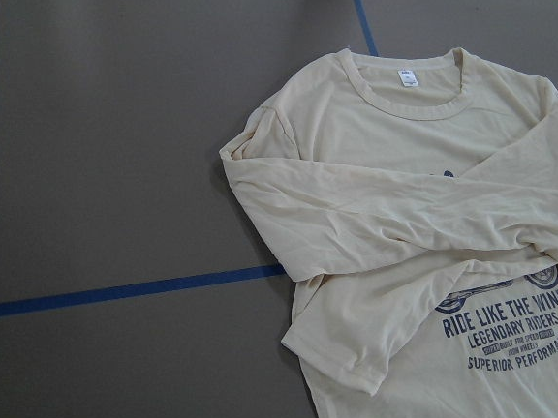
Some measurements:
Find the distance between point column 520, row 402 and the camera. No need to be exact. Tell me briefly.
Approximately 41 centimeters.
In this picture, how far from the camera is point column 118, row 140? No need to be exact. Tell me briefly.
41 centimeters, roughly.
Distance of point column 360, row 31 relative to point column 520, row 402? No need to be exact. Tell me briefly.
43 centimeters or so.
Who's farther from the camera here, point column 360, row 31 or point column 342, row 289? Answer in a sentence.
The more distant is point column 360, row 31.
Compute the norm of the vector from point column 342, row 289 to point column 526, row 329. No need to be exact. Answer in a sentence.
It's about 19 centimeters.
